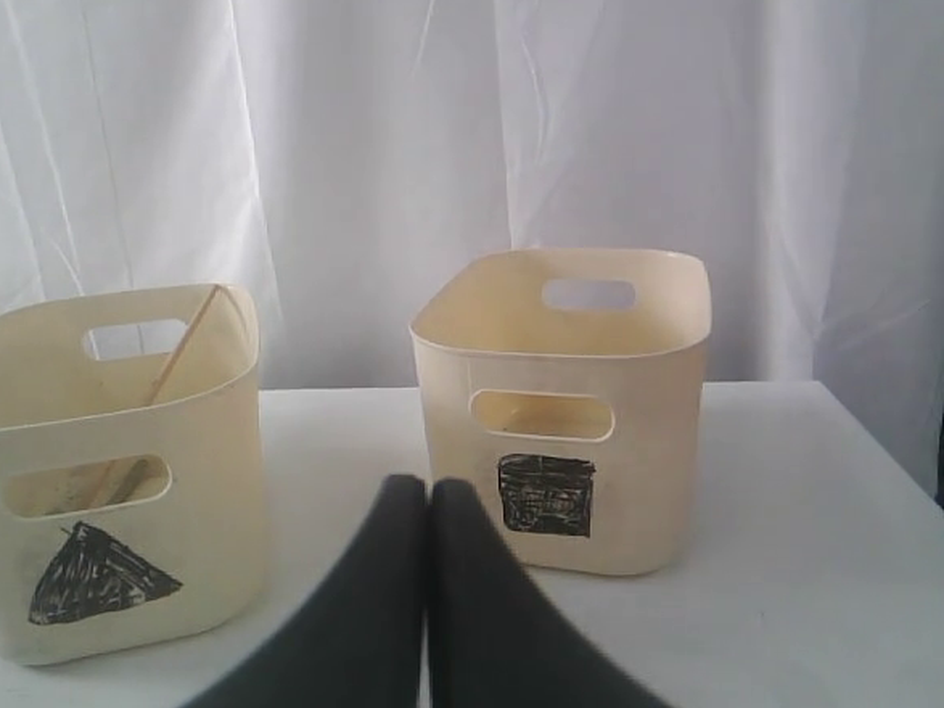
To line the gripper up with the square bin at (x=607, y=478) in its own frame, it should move 10.5 centimetres right and 16.7 centimetres down.
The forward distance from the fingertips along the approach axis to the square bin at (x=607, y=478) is 28.5 centimetres.
